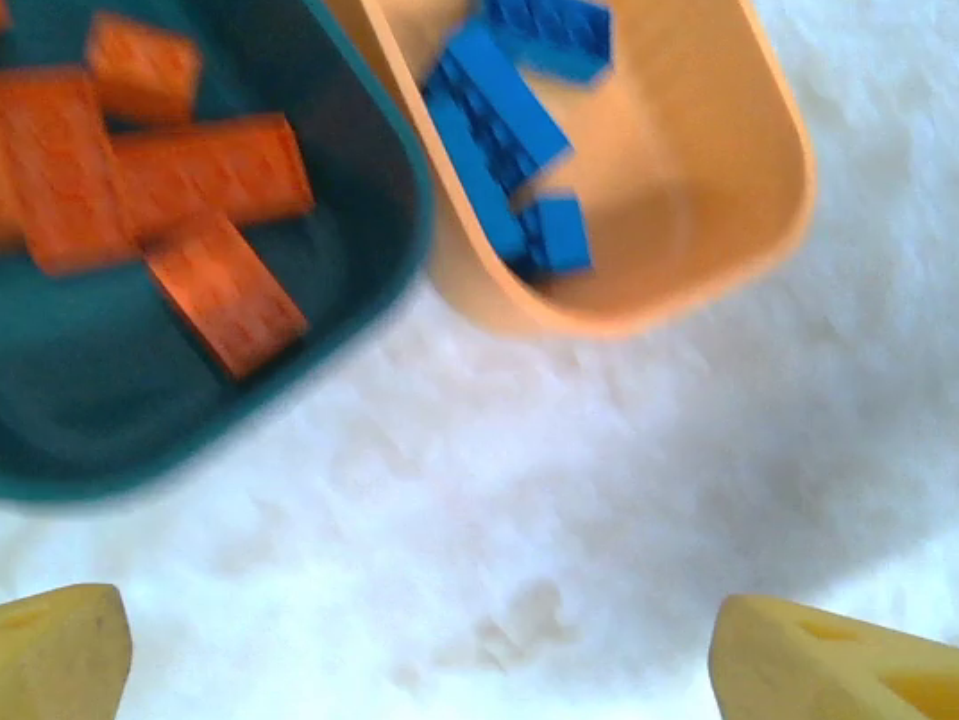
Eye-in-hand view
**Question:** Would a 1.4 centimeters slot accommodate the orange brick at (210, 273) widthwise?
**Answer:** No.

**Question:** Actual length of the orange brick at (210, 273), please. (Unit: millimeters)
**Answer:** 52 millimeters.

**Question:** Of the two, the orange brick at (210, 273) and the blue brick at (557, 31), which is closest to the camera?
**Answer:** The orange brick is nearer.

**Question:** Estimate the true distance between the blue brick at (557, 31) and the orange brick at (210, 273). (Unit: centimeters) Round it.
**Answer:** Somewhere around 19 centimeters.

